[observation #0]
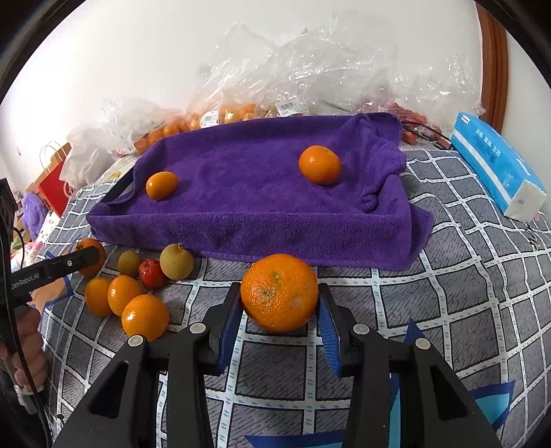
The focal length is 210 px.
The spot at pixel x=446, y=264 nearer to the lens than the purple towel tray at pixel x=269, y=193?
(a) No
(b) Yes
b
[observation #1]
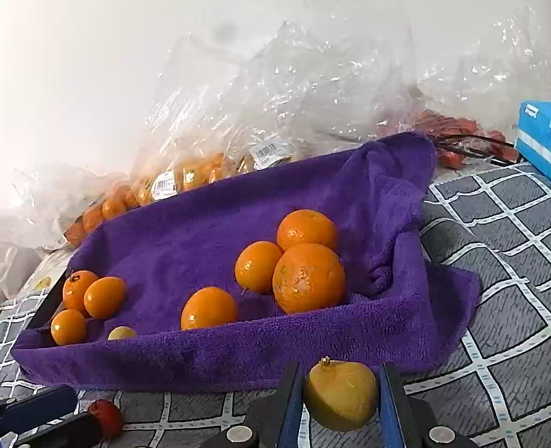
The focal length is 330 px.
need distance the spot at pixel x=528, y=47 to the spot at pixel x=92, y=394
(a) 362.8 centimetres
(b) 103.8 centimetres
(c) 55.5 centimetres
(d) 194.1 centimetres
c
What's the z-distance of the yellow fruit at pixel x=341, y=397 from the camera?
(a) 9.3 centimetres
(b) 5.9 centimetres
a
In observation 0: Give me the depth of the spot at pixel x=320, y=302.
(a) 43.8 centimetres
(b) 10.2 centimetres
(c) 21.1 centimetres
b
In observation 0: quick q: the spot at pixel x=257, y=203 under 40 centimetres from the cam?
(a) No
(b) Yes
b
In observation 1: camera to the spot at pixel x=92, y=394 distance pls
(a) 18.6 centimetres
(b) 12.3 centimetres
a
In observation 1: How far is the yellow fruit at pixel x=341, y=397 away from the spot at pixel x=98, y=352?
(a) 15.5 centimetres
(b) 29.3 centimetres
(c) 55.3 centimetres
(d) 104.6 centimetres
a
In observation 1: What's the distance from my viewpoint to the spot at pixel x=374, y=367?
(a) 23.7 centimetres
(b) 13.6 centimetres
b
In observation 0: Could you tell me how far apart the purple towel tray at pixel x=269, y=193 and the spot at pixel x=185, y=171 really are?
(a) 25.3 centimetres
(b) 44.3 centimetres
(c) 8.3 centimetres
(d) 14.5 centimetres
d
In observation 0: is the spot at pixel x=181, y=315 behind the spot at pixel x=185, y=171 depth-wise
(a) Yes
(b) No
b
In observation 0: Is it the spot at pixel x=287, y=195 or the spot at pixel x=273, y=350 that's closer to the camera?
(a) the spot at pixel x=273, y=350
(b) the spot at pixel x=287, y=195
a
